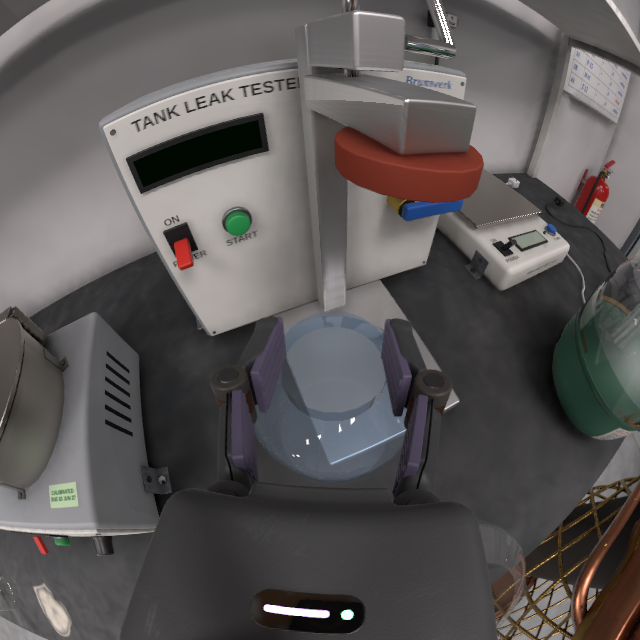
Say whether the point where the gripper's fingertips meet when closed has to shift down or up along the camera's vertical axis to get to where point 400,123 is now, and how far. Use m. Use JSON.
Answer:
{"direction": "up", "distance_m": 0.088}

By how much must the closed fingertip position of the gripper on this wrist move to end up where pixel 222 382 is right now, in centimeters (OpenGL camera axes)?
(-4.3, -0.8, 3.7)

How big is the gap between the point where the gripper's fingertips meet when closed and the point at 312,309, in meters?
0.229

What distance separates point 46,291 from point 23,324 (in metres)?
0.380

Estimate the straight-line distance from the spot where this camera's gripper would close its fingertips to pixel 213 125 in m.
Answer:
0.181

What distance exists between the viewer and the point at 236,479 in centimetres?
7.2

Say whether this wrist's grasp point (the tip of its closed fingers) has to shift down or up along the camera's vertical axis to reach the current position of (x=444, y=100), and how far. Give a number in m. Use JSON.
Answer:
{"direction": "up", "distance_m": 0.101}

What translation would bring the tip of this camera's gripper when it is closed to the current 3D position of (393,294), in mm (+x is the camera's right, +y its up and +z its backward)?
(100, 53, -260)

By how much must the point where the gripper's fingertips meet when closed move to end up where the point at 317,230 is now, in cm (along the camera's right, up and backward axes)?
(-0.9, 10.1, -12.3)

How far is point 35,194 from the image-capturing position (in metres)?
0.281

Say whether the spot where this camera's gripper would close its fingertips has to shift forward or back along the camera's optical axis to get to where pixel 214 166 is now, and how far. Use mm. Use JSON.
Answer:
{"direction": "forward", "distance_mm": 54}

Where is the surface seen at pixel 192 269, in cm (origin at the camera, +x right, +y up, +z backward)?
(-12.8, 5.1, -25.8)

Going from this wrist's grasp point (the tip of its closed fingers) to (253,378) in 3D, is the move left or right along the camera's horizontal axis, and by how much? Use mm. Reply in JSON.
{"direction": "left", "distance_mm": 32}

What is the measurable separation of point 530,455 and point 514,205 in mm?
452

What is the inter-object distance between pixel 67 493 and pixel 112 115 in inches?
11.97

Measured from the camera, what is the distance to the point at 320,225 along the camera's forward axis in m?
0.249

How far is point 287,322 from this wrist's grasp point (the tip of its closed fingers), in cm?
22.2

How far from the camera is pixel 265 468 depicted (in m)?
0.267

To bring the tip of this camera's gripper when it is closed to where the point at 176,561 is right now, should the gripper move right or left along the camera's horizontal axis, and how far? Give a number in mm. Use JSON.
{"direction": "left", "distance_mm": 33}

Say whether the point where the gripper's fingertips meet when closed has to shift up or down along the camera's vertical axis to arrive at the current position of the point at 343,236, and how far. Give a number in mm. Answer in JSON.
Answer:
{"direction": "up", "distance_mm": 98}
